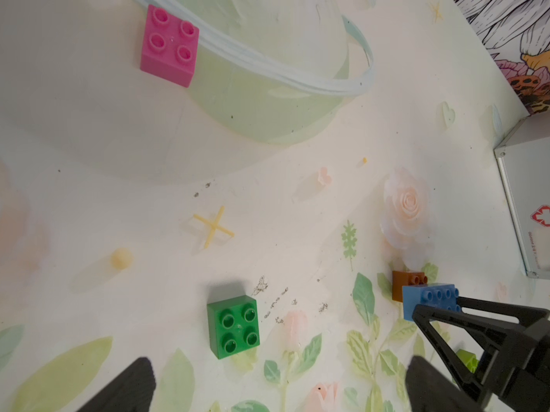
- If a second camera were placed far out along the first camera's view direction, facing back at it, which object would it see as more distant, the light blue brick at [436, 295] or the pink brick at [170, 37]?
[a] the light blue brick
[b] the pink brick
- b
- To shift a digital zoom from framing the dark green lego brick at [232, 314] to framing the light blue brick at [436, 295], which horizontal direction must the view pan in the image, right or left?
[a] right
[b] left
- a
- If I tell a helper to swap the pink brick at [170, 37] with the light blue brick at [436, 295], in which direction would they carry the light blue brick at [436, 295] across the image, right or left?
[a] left
[b] right
- a
- If a sonar at the camera pinged, whose echo would come back first, the light blue brick at [436, 295] or the dark green lego brick at [232, 314]?
[a] the dark green lego brick
[b] the light blue brick
- a
- In OpenGL-style texture coordinates with v = 0 at the bottom of the image, which has the greater v, the pink brick at [170, 37] or the dark green lego brick at [232, 314]?
[a] the pink brick
[b] the dark green lego brick
- a
